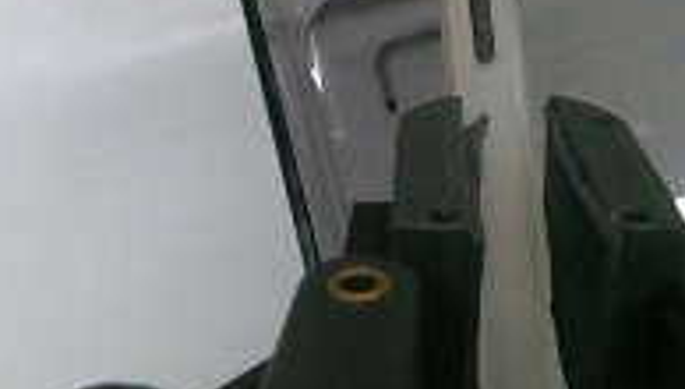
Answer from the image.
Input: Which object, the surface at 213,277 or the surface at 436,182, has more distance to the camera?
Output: the surface at 213,277
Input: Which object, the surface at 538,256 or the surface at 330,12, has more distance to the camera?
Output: the surface at 330,12
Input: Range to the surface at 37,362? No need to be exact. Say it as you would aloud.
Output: one hundred eighty millimetres
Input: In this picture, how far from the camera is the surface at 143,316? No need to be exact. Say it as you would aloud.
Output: one hundred eighty-one millimetres
